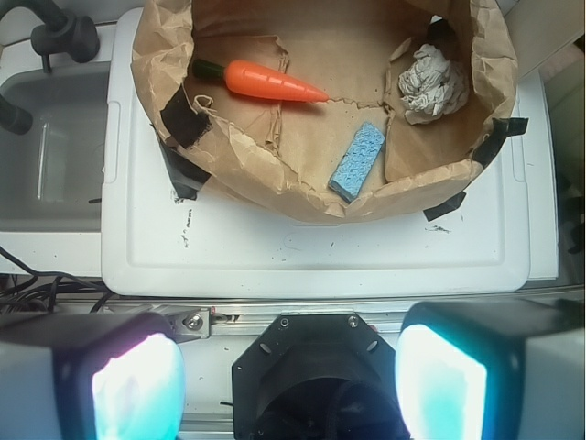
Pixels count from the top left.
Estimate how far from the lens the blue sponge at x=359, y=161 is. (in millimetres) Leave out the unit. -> 264
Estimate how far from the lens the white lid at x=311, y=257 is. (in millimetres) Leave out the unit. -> 278
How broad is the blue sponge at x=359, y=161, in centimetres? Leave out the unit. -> 2.6
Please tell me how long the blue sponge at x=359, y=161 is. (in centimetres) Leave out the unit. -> 6.7
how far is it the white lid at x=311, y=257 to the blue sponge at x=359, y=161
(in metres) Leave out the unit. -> 0.095
